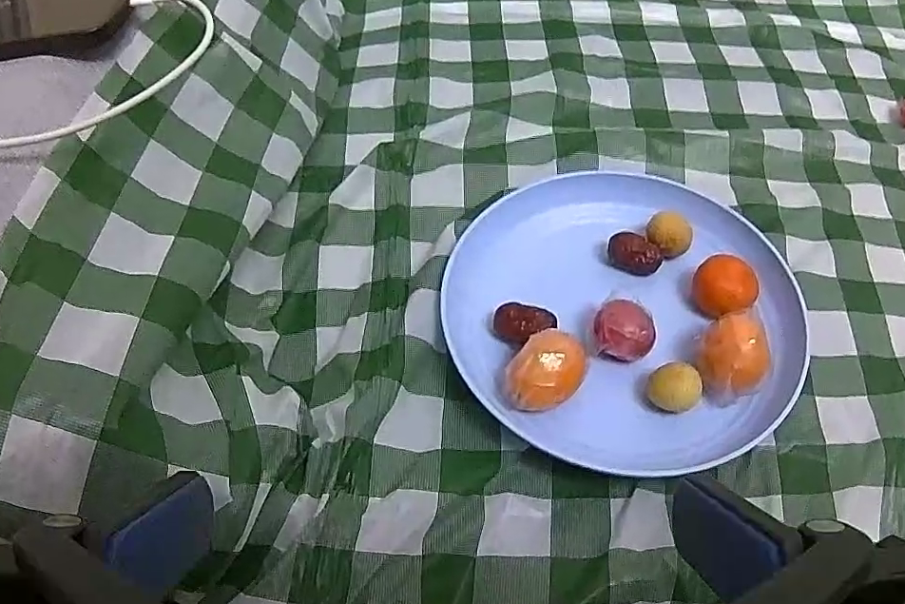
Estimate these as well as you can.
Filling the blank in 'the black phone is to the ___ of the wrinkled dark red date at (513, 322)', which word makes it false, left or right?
right

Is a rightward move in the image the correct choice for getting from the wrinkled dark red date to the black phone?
no

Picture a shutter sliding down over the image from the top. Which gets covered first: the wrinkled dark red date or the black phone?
the black phone

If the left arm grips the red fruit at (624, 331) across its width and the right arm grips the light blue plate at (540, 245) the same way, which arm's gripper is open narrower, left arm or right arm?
left arm

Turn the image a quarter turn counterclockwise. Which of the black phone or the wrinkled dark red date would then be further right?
the wrinkled dark red date

